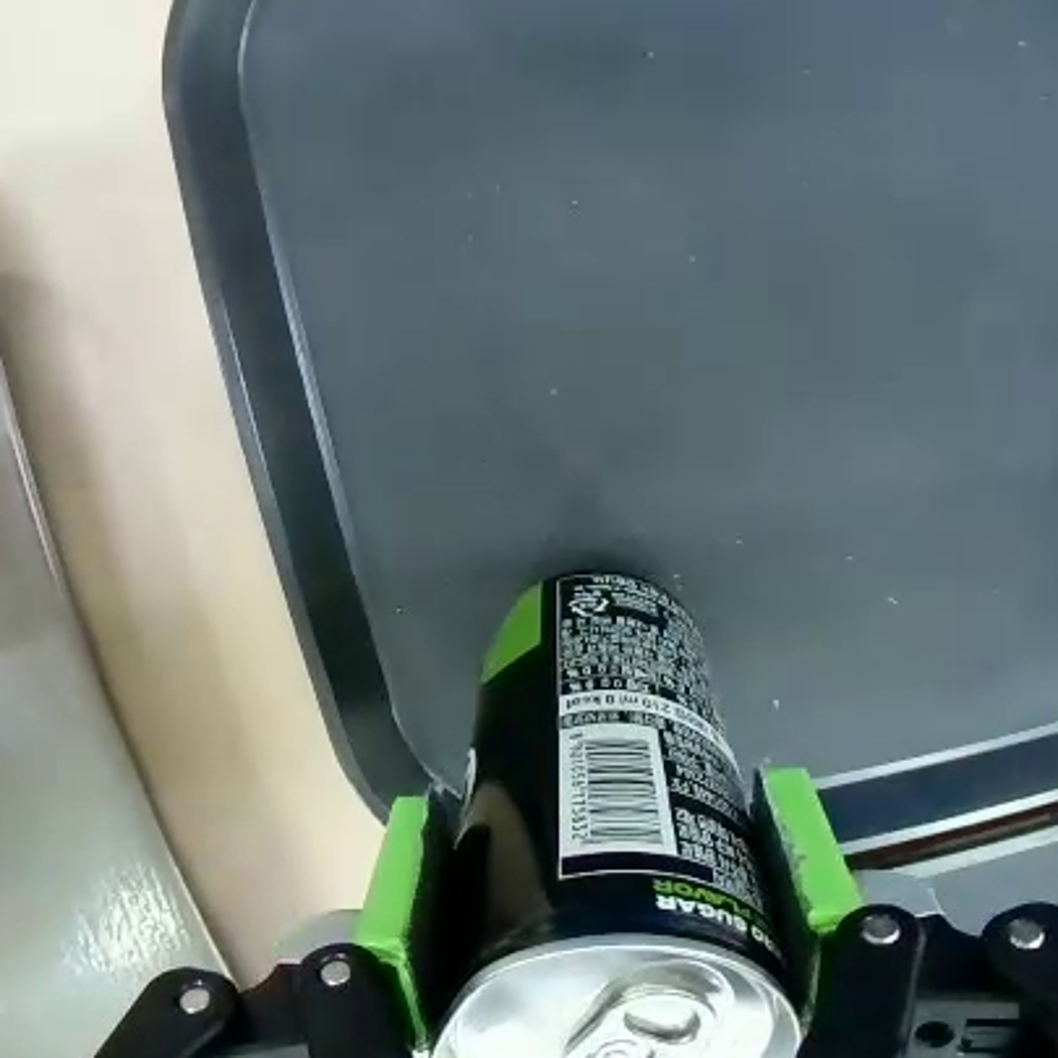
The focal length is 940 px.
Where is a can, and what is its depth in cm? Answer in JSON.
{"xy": [620, 1014], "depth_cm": 10.1}
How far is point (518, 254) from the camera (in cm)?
19.5
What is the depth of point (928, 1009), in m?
0.09
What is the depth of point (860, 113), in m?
0.18
